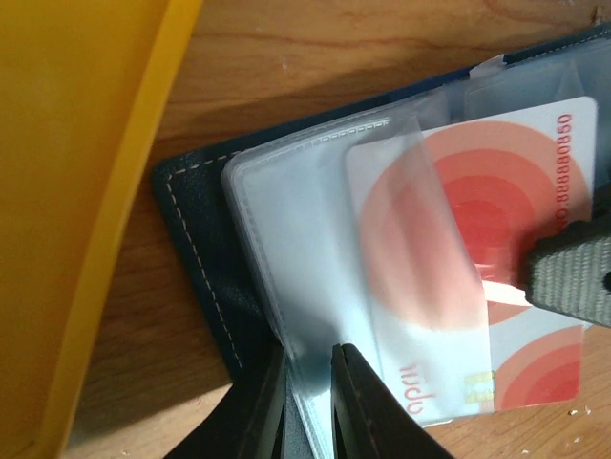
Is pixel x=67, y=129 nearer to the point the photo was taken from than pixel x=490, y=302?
Yes
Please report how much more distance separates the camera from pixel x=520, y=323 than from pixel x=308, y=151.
2.3cm
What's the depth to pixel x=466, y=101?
9.6cm
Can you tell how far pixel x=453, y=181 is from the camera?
8.8cm
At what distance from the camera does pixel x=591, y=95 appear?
11.1cm
